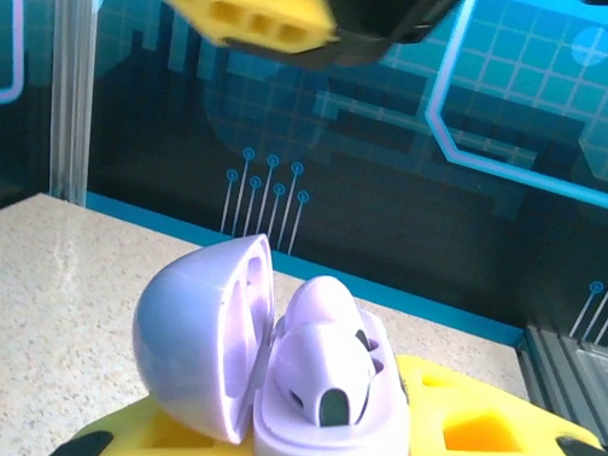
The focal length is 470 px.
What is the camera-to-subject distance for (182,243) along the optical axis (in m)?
0.666

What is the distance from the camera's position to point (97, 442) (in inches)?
2.49

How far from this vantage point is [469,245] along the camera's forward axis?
65.0 centimetres

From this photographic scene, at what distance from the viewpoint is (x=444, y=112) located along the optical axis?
1.950ft

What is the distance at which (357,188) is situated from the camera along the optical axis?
65.8 cm

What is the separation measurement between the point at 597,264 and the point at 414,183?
272 millimetres

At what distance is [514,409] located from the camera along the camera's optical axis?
0.220 feet

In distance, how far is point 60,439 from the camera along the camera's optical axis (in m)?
0.365

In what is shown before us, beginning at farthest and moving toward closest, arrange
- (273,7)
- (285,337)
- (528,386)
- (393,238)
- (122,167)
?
1. (122,167)
2. (393,238)
3. (528,386)
4. (273,7)
5. (285,337)

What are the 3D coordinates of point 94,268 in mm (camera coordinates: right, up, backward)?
(-248, -47, -569)

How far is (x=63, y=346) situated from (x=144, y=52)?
16.23 inches

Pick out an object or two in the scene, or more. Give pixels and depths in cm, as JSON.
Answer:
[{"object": "open lilac case", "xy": [326, 405], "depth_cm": 5.7}]

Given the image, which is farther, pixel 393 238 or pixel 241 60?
pixel 393 238

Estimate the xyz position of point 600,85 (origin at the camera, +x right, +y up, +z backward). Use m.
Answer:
(0.358, 0.173, -0.542)

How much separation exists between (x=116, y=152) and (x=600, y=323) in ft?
2.470

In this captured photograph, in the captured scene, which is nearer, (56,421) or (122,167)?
(56,421)

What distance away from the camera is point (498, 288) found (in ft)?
2.172

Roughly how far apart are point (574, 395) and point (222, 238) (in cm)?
51.1
